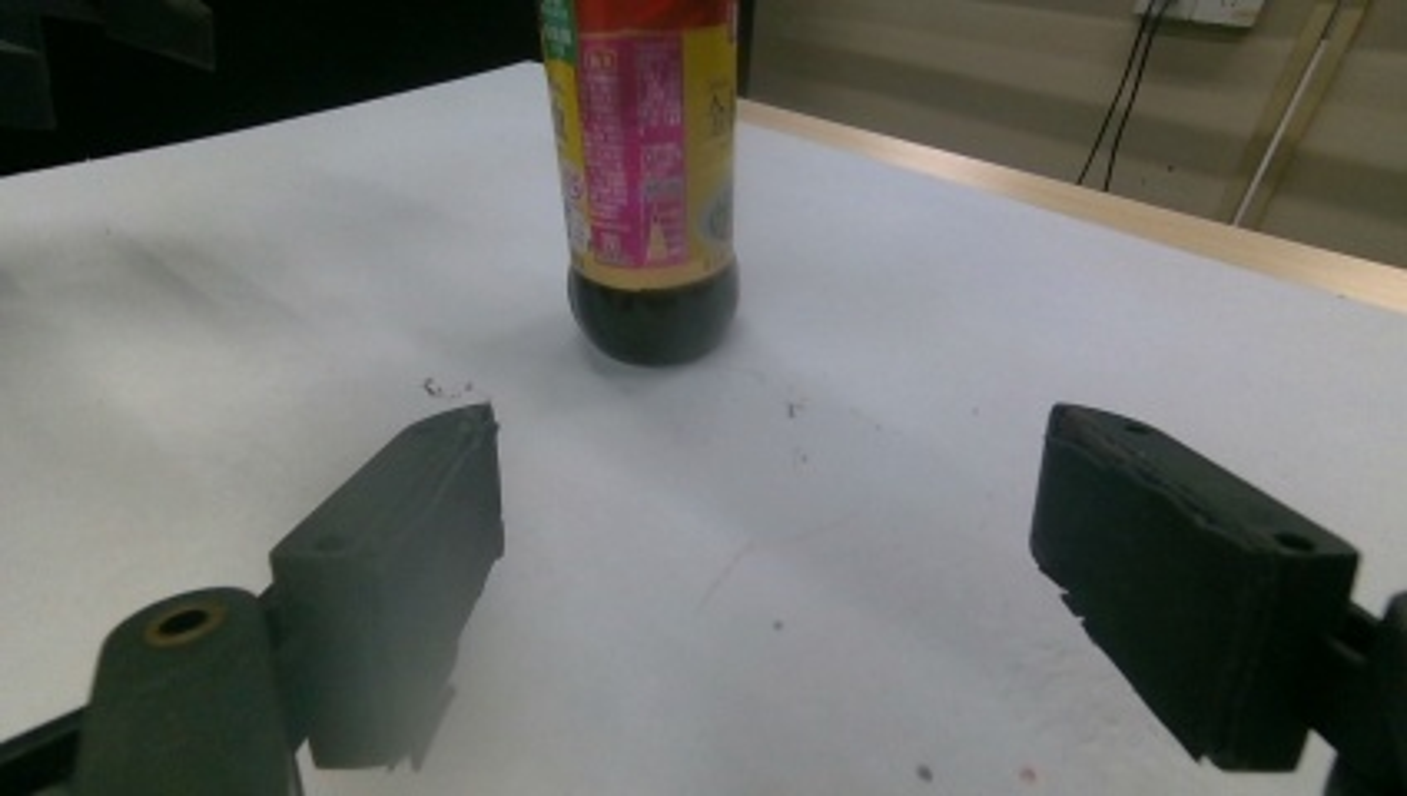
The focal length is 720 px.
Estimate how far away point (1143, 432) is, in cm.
8.7
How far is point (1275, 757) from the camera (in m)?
0.07
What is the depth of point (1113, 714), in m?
0.17
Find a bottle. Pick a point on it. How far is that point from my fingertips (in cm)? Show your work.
Where the fingertips would meet: pixel (759, 439), depth: about 11.2 cm
Bottle: pixel (652, 200), depth: about 22.9 cm
Forward = object depth - fingertip depth = 22.9 - 11.2 = 11.7 cm
Right of the fingertips: about -2.5 cm
Down from the fingertips: about -6.9 cm
Total distance = sqrt(forward^2 + right^2 + down^2) = sqrt(11.7^2 + (-2.5)^2 + (-6.9)^2) = 13.8 cm
